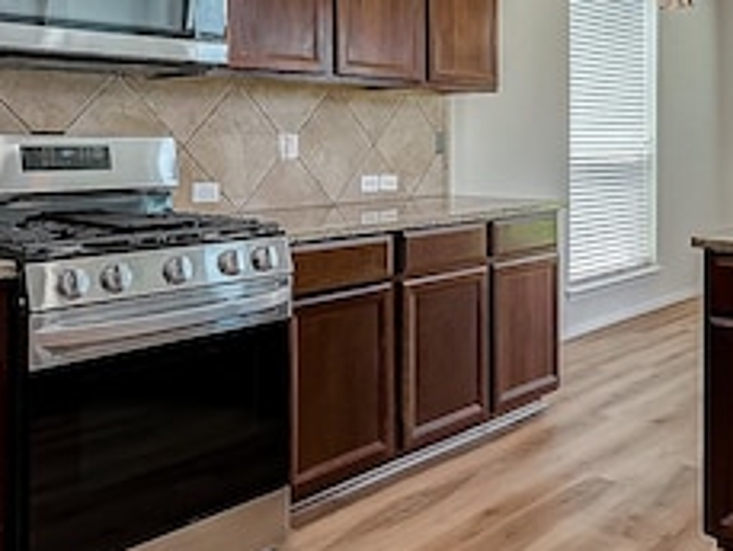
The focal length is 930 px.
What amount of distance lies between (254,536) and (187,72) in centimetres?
138

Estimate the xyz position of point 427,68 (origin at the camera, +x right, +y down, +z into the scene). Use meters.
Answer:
(0.24, -0.84, 3.65)

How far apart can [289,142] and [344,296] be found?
81 centimetres

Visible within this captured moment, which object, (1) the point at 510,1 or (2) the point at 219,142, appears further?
(1) the point at 510,1

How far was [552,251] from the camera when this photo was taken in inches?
160

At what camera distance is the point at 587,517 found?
3175mm

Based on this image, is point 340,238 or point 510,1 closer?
point 340,238

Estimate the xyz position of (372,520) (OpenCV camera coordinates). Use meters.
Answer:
(0.01, 0.76, 3.14)

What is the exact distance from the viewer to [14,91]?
268 cm

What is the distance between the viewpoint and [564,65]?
507 cm

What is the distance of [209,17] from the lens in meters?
2.69

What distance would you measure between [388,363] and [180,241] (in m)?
1.12

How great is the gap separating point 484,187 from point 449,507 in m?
1.86

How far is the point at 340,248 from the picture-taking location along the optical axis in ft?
9.94

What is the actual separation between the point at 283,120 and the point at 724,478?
192 centimetres

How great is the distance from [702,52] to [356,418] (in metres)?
4.60

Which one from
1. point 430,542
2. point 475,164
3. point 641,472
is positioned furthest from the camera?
point 475,164

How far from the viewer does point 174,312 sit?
7.87ft

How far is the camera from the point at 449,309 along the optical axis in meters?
3.53

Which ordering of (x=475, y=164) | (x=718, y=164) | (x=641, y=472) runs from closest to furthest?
(x=641, y=472)
(x=475, y=164)
(x=718, y=164)

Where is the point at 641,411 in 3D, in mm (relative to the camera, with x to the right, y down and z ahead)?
(1193, 561, 4239)

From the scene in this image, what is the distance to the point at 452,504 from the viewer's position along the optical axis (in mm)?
3260

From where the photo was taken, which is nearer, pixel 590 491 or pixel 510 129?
pixel 590 491
